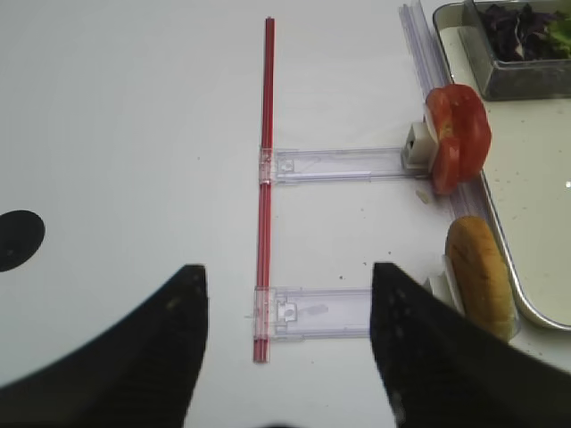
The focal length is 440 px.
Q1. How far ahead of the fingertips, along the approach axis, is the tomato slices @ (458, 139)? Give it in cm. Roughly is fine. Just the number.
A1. 23

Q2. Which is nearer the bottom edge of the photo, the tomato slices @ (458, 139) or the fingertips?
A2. the fingertips

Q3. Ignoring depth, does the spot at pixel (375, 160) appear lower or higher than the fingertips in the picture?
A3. higher

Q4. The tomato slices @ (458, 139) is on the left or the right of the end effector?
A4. right

